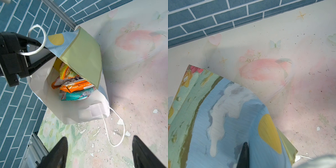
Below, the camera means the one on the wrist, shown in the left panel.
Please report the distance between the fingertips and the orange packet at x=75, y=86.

About 216 mm.

